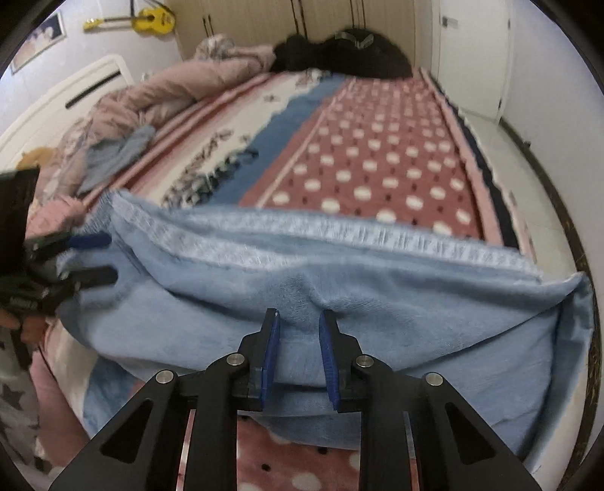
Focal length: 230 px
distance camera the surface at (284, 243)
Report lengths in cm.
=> It's about 20.1 cm away.
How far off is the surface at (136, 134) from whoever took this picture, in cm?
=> Close to 52.7 cm.
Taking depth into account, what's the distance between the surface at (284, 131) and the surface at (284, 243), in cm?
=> roughly 27.8 cm
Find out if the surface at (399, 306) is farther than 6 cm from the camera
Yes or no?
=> Yes.
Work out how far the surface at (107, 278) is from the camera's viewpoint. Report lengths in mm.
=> Somewhere near 146 mm.
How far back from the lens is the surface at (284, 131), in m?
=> Roughly 0.378 m.
